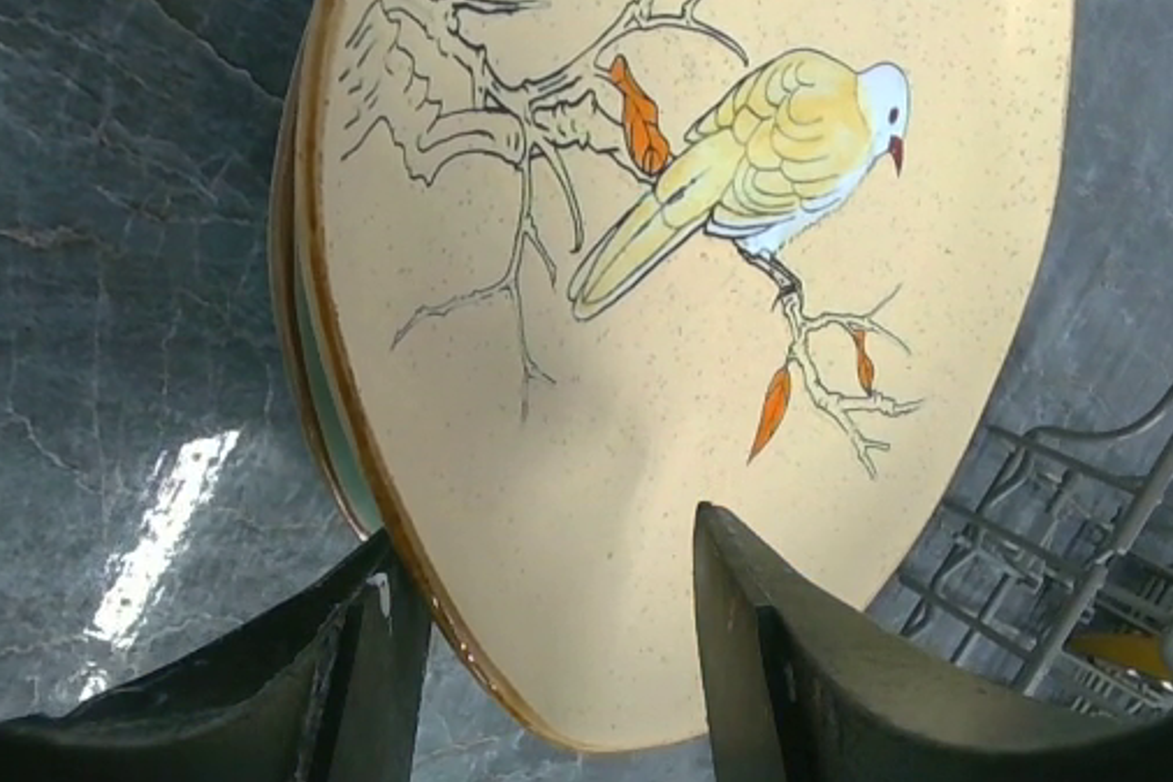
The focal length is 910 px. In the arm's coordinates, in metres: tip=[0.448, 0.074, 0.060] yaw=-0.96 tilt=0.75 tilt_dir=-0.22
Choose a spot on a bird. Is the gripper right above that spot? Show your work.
Bird: pixel (780, 154)
Going straight down, the gripper lands at: (539, 509)
Error right in the image ~ 0.069 m
Error up in the image ~ 0.052 m
Image right, in the arm's axes = (cos(yaw), sin(yaw)) = (cos(-0.96), sin(-0.96)) = (0.574, -0.819)
Image up, in the arm's axes = (-sin(yaw), cos(yaw)) = (0.819, 0.574)
Move = error right * image right + error up * image up = 0.069 * (0.574, -0.819) + 0.052 * (0.819, 0.574) = (0.082, -0.027) m
New position = tip + move = (0.448, 0.074) + (0.082, -0.027) = (0.530, 0.047) m
Length of the move = sqrt(0.082**2 + (-0.027)**2) = 0.086 m
Lined up (within 0.02 m)? 0.086 >= 0.02, so no
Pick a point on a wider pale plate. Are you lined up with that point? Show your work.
Wider pale plate: pixel (682, 142)
Going straight down, the gripper lands at: (539, 509)
Error right in the image ~ 0.043 m
Error up in the image ~ 0.056 m
Image right, in the arm's axes = (cos(yaw), sin(yaw)) = (cos(-0.96), sin(-0.96)) = (0.574, -0.819)
Image up, in the arm's axes = (-sin(yaw), cos(yaw)) = (0.819, 0.574)
Move = error right * image right + error up * image up = 0.043 * (0.574, -0.819) + 0.056 * (0.819, 0.574) = (0.071, -0.003) m
New position = tip + move = (0.448, 0.074) + (0.071, -0.003) = (0.519, 0.071) m
Length of the move = sqrt(0.071**2 + (-0.003)**2) = 0.071 m
Lined up (within 0.02 m)? 0.071 >= 0.02, so no
